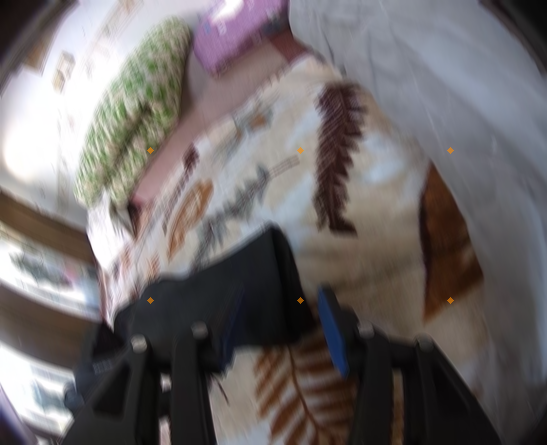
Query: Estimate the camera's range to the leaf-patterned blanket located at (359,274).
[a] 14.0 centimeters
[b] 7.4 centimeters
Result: a
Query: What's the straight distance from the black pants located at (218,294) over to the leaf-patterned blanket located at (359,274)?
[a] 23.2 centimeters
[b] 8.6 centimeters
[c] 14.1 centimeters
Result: c
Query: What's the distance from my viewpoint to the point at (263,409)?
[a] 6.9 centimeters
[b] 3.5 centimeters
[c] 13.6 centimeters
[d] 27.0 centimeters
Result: c
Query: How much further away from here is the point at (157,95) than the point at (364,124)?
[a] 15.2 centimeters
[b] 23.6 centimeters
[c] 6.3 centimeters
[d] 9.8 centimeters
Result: d
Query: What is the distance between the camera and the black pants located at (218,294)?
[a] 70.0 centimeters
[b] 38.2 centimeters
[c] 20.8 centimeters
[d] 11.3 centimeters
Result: c
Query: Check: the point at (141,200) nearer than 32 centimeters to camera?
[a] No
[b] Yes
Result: a
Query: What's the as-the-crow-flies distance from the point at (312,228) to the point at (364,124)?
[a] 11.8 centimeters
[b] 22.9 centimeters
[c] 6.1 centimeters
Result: a
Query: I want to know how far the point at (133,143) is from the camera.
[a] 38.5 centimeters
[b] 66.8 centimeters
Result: a
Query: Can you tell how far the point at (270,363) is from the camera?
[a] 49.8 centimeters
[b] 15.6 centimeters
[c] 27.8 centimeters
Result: b
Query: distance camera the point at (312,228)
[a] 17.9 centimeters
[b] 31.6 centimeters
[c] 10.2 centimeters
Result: a
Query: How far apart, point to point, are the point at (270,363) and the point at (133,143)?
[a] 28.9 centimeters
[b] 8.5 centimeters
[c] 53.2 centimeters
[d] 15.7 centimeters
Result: c
